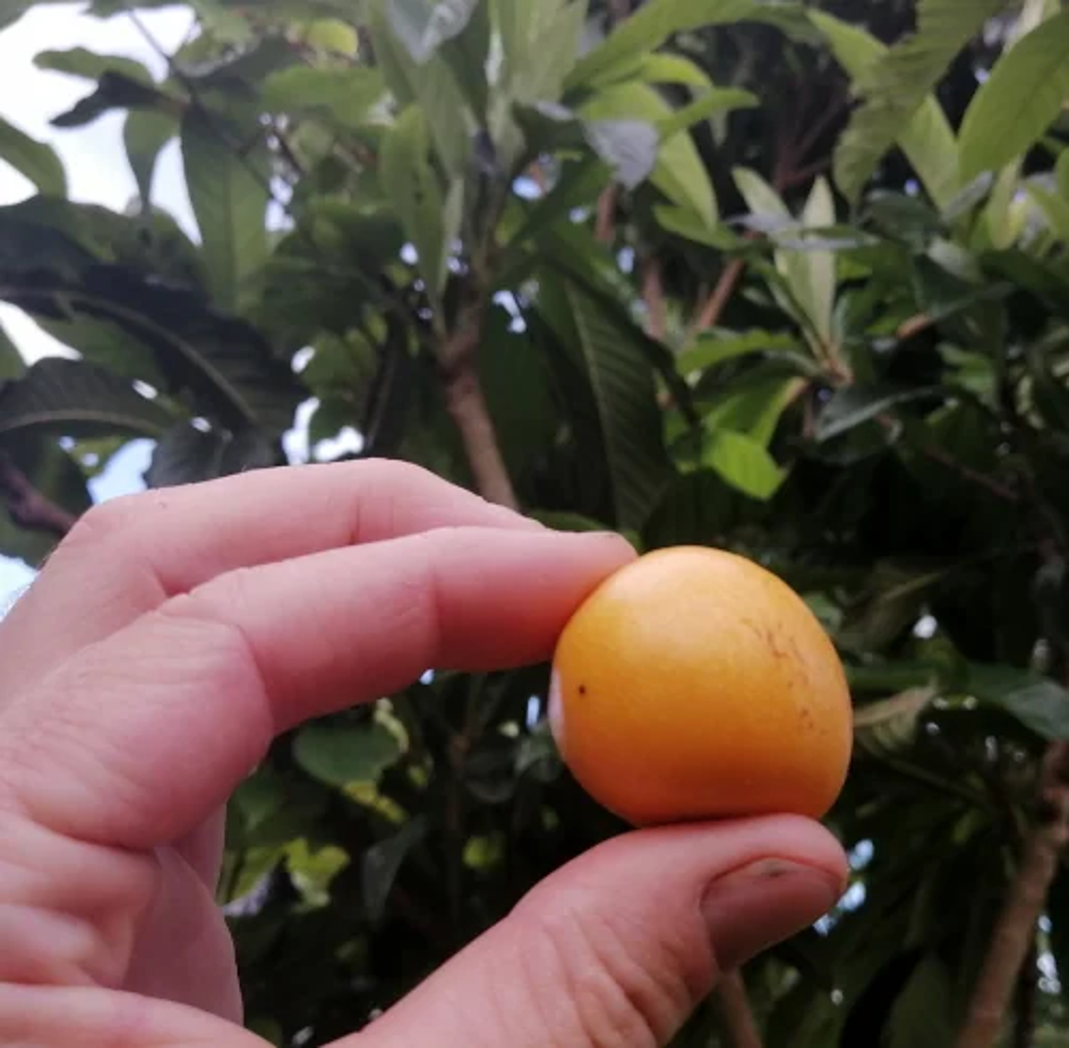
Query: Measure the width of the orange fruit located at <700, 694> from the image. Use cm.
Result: 3.8
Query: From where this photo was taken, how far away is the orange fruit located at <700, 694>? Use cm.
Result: 19.7
